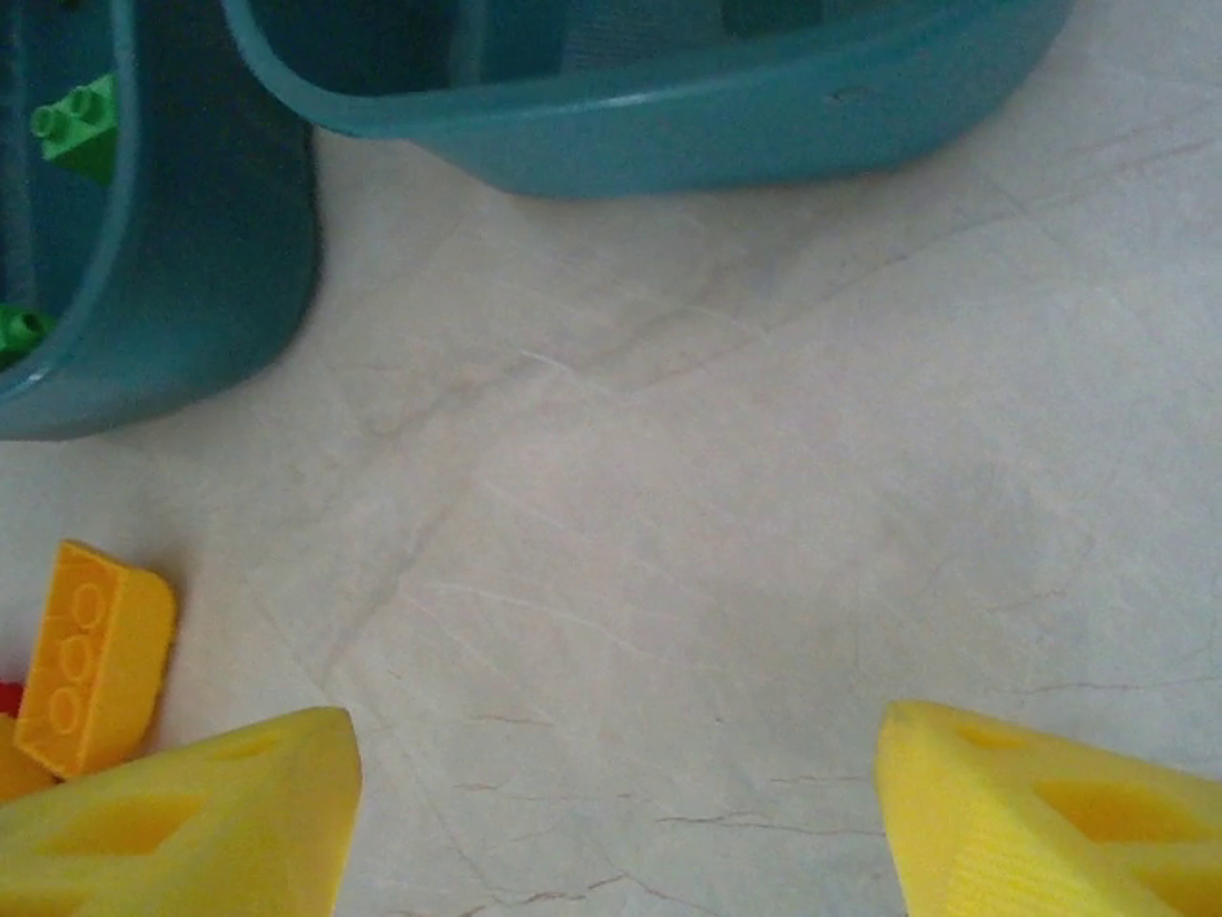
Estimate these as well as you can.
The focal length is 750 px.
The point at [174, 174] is 55 millimeters above the tabletop.
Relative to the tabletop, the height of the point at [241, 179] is 34 millimeters.
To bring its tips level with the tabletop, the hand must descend 73 millimeters.
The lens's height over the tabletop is 161 millimeters.
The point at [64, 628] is 20 millimeters above the tabletop.
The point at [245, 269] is 30 millimeters above the tabletop.
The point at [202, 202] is 46 millimeters above the tabletop.
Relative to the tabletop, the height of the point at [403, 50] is 22 millimeters.
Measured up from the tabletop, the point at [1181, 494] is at 0 millimeters.
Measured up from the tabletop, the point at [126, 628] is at 19 millimeters.
